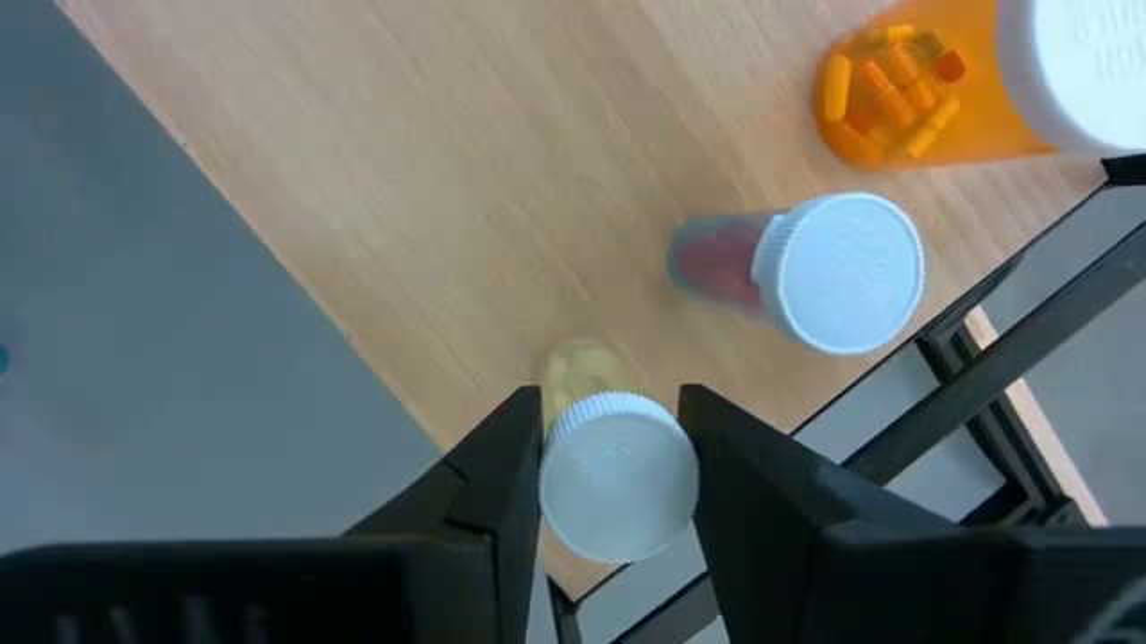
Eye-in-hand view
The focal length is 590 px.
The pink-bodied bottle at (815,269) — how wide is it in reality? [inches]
It measures about 0.9in.
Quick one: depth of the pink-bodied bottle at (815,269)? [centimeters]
Approximately 9.3cm.
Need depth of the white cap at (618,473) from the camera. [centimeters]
It's 9.2cm away.
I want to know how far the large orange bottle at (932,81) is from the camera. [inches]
Somewhere near 4.5in.
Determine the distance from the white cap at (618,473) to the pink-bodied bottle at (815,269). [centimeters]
It's about 4.5cm.
